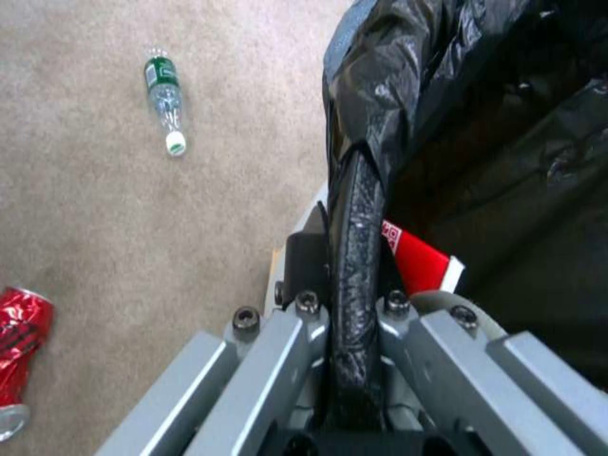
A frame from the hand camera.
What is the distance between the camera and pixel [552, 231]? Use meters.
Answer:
0.190 meters
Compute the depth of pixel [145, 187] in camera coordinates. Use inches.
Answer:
21.1 inches
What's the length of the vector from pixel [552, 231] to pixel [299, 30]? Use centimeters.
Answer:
90.4 centimeters
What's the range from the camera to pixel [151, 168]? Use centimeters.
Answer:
55.4 centimeters
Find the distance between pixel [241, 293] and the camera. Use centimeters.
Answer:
52.1 centimeters
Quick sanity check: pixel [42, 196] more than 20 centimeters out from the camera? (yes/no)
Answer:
yes
